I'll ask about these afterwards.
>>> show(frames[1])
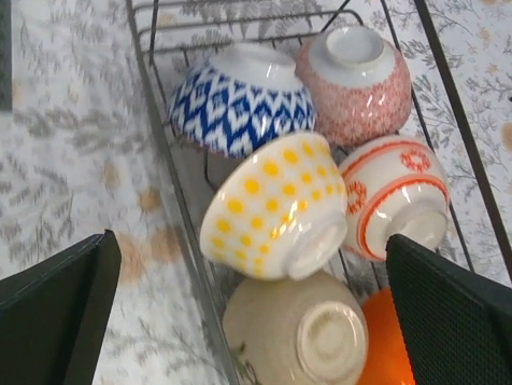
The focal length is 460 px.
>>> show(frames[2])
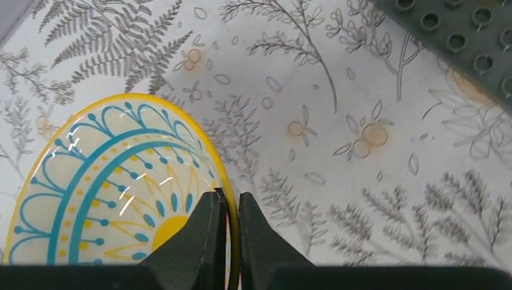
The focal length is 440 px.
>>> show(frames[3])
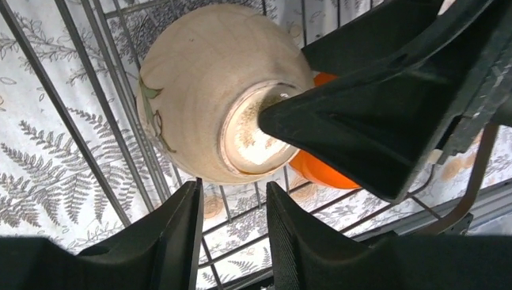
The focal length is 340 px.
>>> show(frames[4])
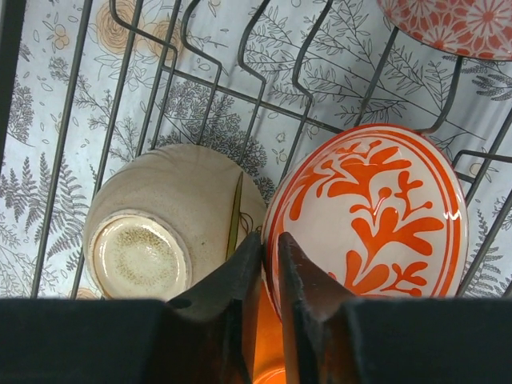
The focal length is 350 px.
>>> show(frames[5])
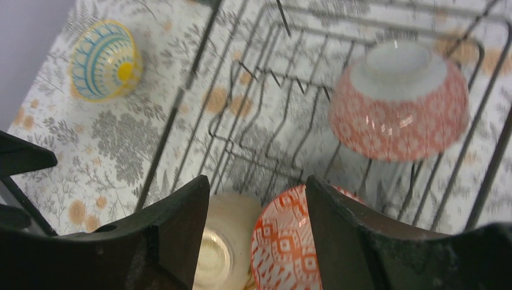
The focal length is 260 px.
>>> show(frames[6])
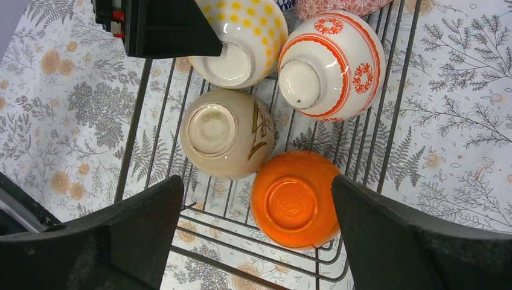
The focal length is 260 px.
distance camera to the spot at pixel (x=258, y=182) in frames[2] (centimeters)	24.9
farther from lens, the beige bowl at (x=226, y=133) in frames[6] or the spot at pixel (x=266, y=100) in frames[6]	spot at pixel (x=266, y=100) in frames[6]
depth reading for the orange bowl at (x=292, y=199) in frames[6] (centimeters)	26.2
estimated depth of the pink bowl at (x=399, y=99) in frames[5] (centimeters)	19.0
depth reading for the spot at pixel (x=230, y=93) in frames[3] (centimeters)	17.1
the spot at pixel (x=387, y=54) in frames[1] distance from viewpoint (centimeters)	36.6
